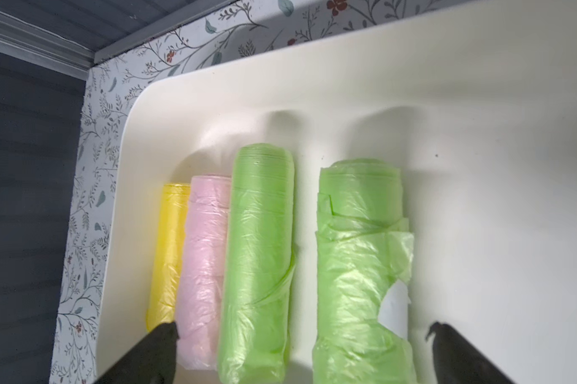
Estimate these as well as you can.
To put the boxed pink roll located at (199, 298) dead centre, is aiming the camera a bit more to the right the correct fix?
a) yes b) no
b
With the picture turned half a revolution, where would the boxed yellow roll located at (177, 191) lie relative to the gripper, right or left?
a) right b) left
a
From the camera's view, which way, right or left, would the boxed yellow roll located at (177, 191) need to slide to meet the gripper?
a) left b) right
b
